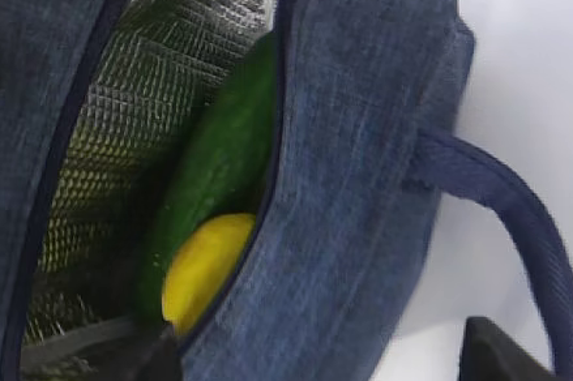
The remaining forward travel before the fingers are even with the bag @ (35, 148) is 11.9cm.
The sideways correction needed to align the end effector with the bag @ (35, 148) is 9.5cm left.
